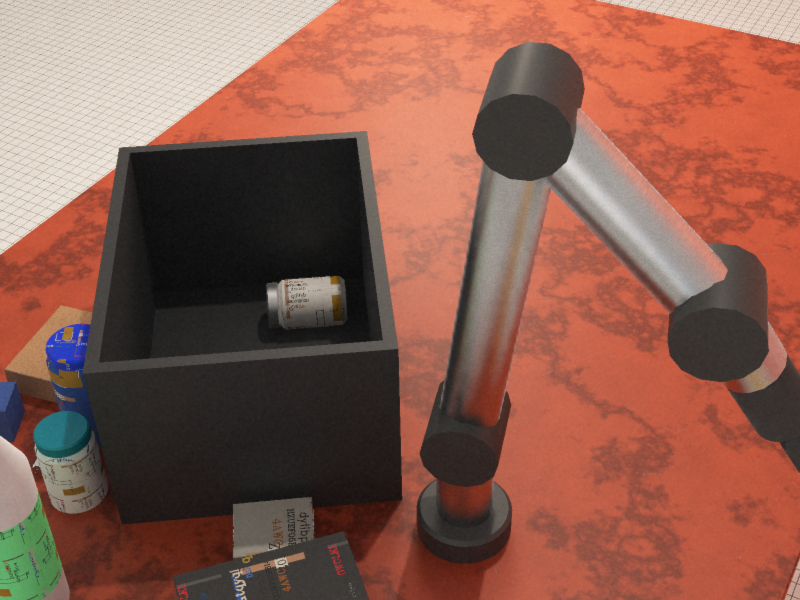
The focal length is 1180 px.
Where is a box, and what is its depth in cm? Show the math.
Pixel: (271, 525)
Edges: (233, 531), (313, 524)
Span in pixels = √((313 − 233)² + (531 − 524)²) = 80 px
True span ≈ 8.2 cm
Distance = focal length × true span ÷ span in pixels = 1180 × 8.2 ÷ 80 = 121.0 cm
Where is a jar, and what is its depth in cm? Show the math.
Pixel: (70, 462)
Edges: (56, 412), (83, 511)
Span in pixels = √((83 − 56)² + (511 − 412)²) = 103 px
True span ≈ 11.2 cm
Distance = focal length × true span ÷ span in pixels = 1180 × 11.2 ÷ 103 = 128.3 cm
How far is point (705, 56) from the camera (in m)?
2.022
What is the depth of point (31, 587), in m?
1.114
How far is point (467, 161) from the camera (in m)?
1.782
